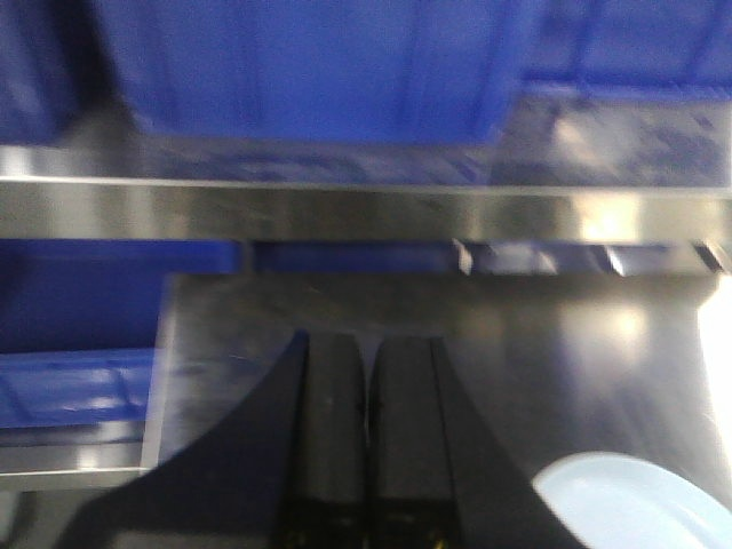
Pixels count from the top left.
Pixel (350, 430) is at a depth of 0.091m.
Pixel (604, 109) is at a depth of 0.541m.
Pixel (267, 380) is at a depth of 0.100m.
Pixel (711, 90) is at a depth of 0.556m.
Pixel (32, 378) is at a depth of 0.730m.
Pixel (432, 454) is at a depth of 0.082m.
